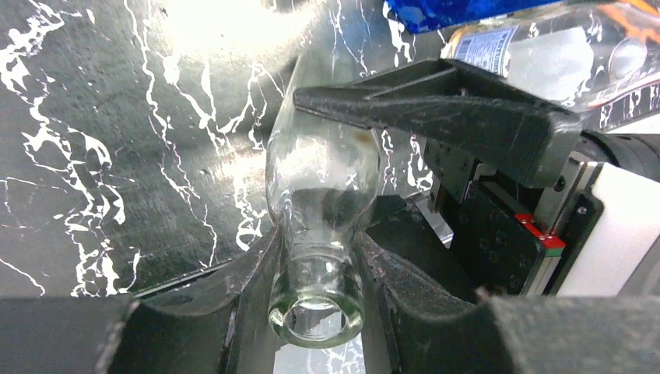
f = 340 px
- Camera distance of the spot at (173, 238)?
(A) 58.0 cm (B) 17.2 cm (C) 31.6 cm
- C
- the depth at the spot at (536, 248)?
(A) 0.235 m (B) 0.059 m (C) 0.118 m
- C
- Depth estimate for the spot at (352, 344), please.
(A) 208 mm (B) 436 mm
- B
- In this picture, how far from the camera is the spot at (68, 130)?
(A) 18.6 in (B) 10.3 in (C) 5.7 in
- B
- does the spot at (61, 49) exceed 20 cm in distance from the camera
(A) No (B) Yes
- B
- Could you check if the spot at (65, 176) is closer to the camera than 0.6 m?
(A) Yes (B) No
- A
